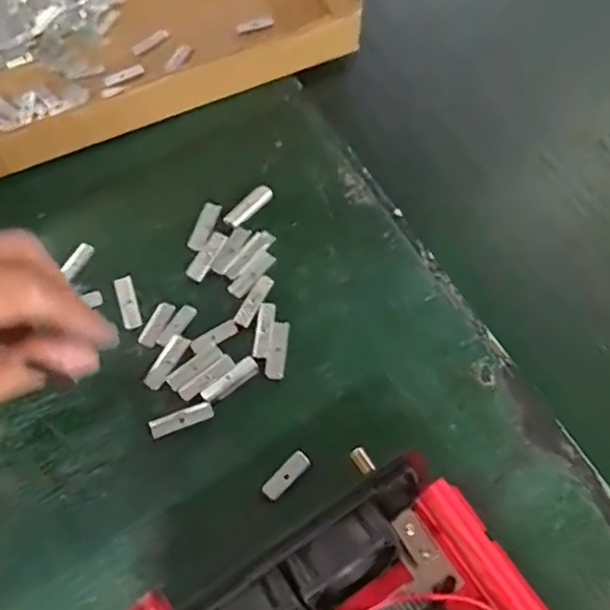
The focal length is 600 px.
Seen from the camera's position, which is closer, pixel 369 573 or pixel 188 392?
pixel 369 573

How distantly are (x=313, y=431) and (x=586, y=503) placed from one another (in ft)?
0.414

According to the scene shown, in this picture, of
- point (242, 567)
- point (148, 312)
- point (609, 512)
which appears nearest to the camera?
point (242, 567)

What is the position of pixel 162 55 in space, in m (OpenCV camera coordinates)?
(-0.093, -0.163, 0.393)

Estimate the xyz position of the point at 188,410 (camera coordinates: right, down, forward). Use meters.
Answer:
(-0.057, 0.051, 0.294)

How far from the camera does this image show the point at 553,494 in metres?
0.271

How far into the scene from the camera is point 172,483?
0.282m

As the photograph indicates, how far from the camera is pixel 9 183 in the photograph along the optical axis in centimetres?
36.2

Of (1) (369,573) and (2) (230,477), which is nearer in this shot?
(1) (369,573)

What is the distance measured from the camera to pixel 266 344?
1.002ft

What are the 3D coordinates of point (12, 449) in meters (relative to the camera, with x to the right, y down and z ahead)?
(-0.141, 0.070, 0.290)

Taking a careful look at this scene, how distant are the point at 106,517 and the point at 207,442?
0.055 metres

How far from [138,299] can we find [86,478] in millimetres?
94

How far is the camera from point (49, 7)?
384 mm

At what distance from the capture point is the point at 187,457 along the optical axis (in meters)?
0.287

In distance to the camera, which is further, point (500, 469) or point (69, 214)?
point (69, 214)

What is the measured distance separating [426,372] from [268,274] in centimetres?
9.7

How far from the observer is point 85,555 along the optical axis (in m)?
0.269

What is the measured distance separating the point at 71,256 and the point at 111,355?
6.2cm

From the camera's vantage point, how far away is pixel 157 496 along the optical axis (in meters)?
0.279

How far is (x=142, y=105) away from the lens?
13.91 inches

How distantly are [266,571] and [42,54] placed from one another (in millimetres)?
354

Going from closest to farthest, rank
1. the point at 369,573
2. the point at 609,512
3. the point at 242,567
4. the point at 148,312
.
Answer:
the point at 242,567, the point at 369,573, the point at 609,512, the point at 148,312
